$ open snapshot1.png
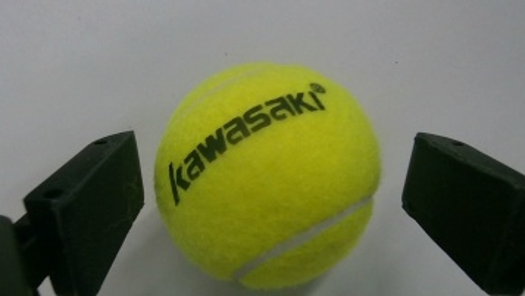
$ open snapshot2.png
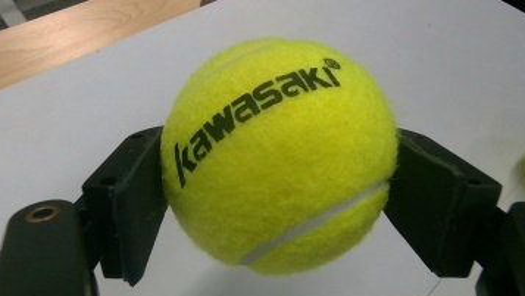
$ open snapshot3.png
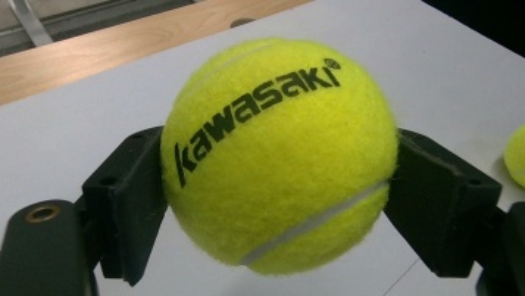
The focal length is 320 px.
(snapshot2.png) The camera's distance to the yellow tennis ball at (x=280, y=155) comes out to 60 millimeters.
